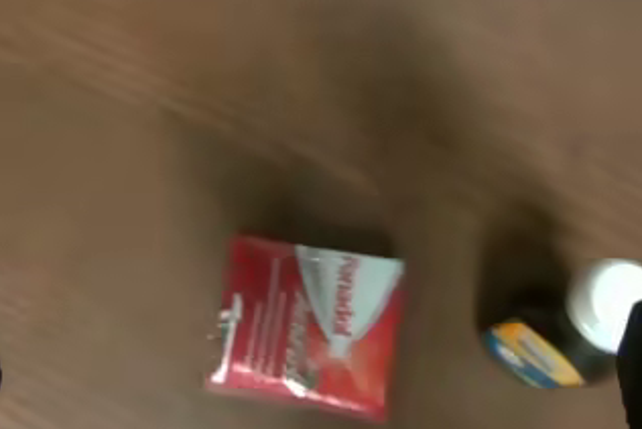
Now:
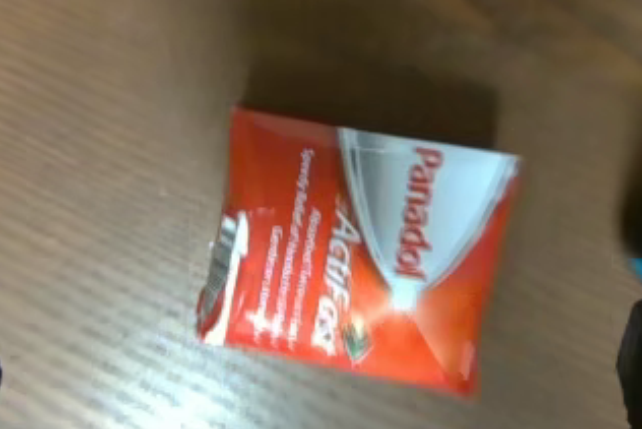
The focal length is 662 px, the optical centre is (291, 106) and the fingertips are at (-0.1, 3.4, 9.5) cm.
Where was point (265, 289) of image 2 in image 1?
[251, 343]
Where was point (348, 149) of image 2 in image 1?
[301, 257]
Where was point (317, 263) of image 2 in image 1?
[284, 326]
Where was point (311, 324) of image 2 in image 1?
[281, 366]
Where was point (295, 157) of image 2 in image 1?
[269, 261]
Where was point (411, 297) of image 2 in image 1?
[343, 347]
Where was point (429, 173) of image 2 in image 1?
[351, 270]
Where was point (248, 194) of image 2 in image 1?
[241, 282]
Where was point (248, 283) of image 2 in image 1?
[241, 339]
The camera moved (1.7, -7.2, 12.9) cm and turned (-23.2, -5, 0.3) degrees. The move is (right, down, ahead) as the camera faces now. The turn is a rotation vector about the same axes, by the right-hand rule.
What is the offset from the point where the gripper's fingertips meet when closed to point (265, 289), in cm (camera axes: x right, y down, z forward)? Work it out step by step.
In image 1: (251, 343)
Lens distortion: small
Corrected for the turn = (251, 343) rotated by (23.2, 5, -0.3) degrees = (311, 65)
Disparity in y = 65 - 289 = -224 px
Pixels from centre = 65 - 106 = -41 px
Depth = (focal length × move down - pixels from centre × move ahead) / disparity = (662 × (-7.2) - (-41) × 12.9) / (-224) = (-4766.4 - (-528.9)) / (-224) = -4237.5 / (-224) = 18.9 cm
Right of the camera = (x - centre x) × depth / focal length = (265 - 291) × 18.9 / 662 = -0.7 cm
Down from the camera = (y - centre y) × depth / focal length = (289 - 106) × 18.9 / 662 = 5.2 cm
From the fingertips = (right, down, depth) - fingertips = (-0.7, 5.2, 18.9) - (-0.1, 3.4, 9.5) = (-0.6, 1.8, 9.4) cm
Between the fingers? no
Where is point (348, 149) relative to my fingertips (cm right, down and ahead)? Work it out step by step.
In image 1: (301, 257)
Lens distortion: small
Corrected for the turn = (301, 257) rotated by (23.2, 5, -0.3) degrees = (360, -15)
Disparity in y = -15 - 149 = -164 px
Pixels from centre = -15 - 106 = -121 px
Depth = (focal length × move down - pixels from centre × move ahead) / disparity = (662 × (-7.2) - (-121) × 12.9) / (-164) = (-4766.4 - (-1560.9)) / (-164) = -3205.5 / (-164) = 19.5 cm
Right of the camera = (x - centre x) × depth / focal length = (348 - 291) × 19.5 / 662 = 1.7 cm
Down from the camera = (y - centre y) × depth / focal length = (149 - 106) × 19.5 / 662 = 1.3 cm
From the fingertips = (right, down, depth) - fingertips = (1.7, 1.3, 19.5) - (-0.1, 3.4, 9.5) = (1.8, -2.1, 10.0) cm
Between the fingers? no
